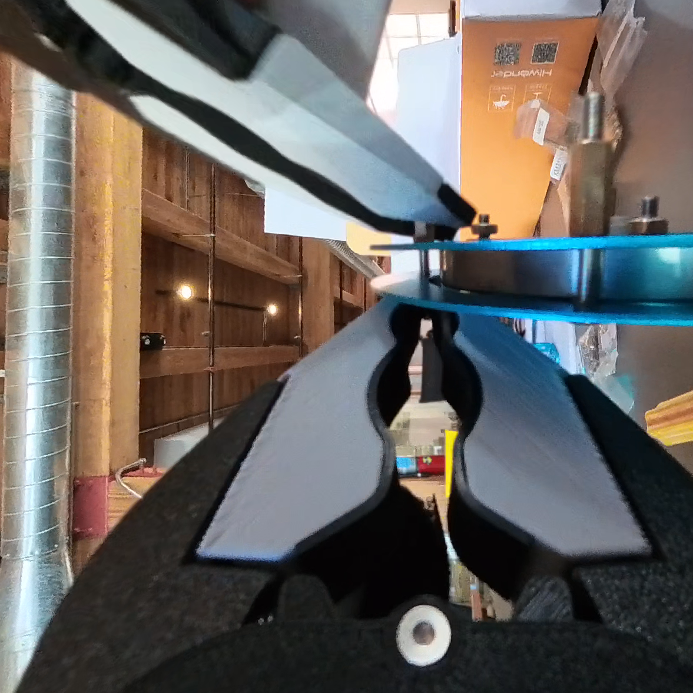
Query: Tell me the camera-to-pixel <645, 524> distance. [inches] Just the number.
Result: 2.4
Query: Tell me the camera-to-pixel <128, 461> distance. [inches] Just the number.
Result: 127.2
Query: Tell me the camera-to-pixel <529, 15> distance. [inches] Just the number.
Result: 10.5
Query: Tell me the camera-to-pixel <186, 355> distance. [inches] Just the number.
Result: 177.6
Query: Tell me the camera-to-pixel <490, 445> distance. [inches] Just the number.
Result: 3.0
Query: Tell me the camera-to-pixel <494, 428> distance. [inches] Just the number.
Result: 3.2
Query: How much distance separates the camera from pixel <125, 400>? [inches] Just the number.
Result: 126.0
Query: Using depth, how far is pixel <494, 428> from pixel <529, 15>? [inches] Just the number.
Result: 11.7
